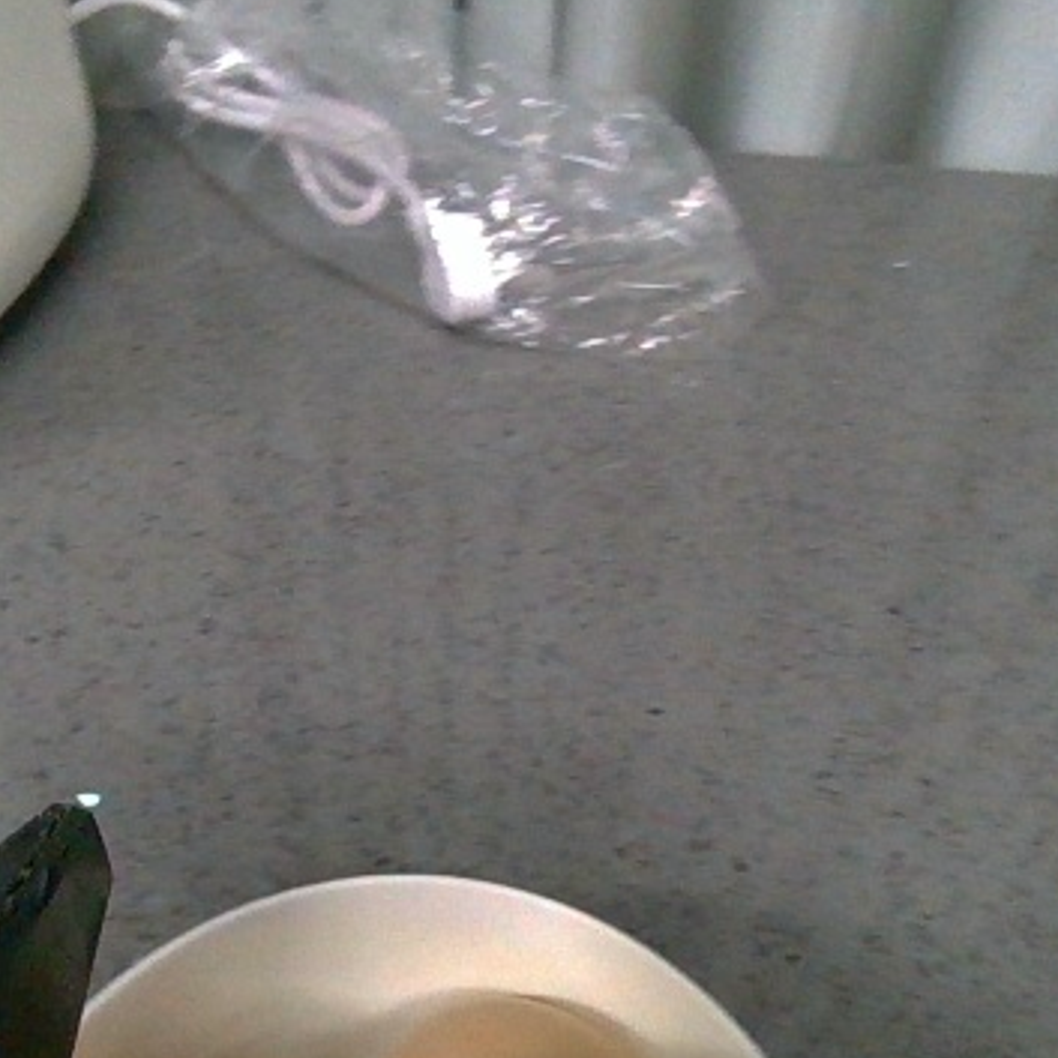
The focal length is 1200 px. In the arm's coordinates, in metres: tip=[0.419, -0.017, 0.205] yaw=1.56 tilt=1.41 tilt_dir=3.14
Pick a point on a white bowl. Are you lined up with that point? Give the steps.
White bowl: at (415, 930)
Spot straight below the gripper: below the picture
Offset right in the picture ≈ -0.017 m
Offset up in the picture ≈ 0.045 m
Picture right, in the arm's axes = (cos(yaw), sin(yaw)) = (cos(1.56), sin(1.56)) = (0.011, 1.000)
Picture up, in the arm's axes = (-sin(yaw), cos(yaw)) = (-1.000, 0.011)
Move = offset right * picture right + offset up * picture up = -0.017 * (0.011, 1.000) + 0.045 * (-1.000, 0.011) = (-0.045, -0.017) m
Target = tip + move = (0.419, -0.017) + (-0.045, -0.017) = (0.374, -0.034) m
Length of the move = sqrt((-0.045)^2 + (-0.017)^2) = 0.048 m
Lined up (within 0.02 m)? 0.048 >= 0.02, so no
